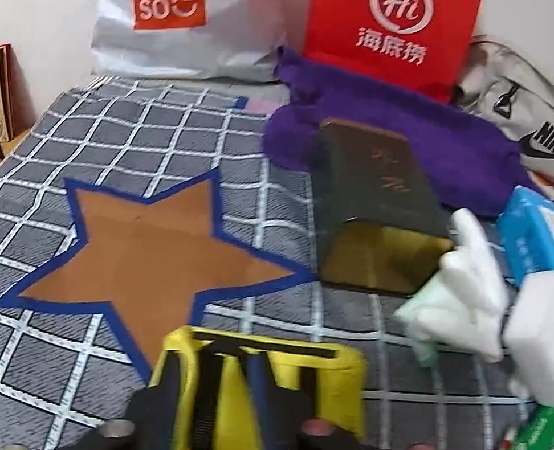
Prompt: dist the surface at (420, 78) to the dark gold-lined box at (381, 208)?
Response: roughly 34.9 centimetres

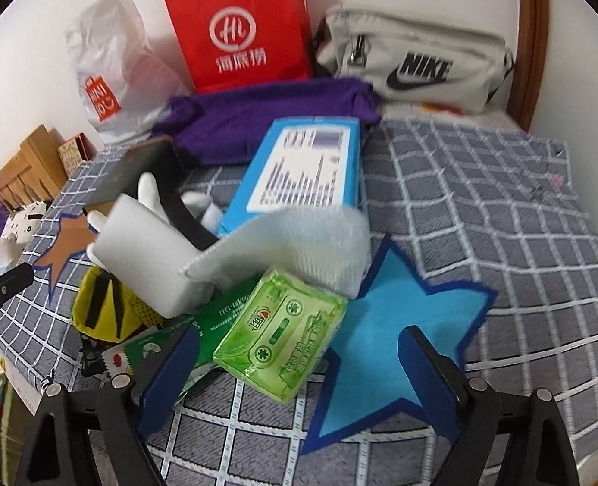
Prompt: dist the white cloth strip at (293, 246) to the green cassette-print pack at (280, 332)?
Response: roughly 4.9 centimetres

